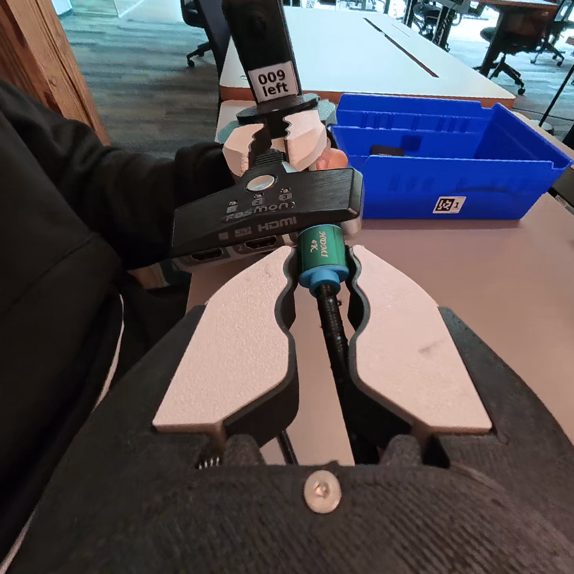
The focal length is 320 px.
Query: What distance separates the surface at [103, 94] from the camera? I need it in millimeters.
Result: 2544 millimeters.
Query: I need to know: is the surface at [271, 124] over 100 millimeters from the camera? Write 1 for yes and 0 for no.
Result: 1
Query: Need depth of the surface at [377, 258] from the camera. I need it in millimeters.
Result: 114 millimeters.
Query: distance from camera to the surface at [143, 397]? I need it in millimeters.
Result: 73 millimeters.
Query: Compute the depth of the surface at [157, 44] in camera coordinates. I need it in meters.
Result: 3.466 meters.
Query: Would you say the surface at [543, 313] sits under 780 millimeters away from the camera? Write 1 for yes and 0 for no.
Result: 1
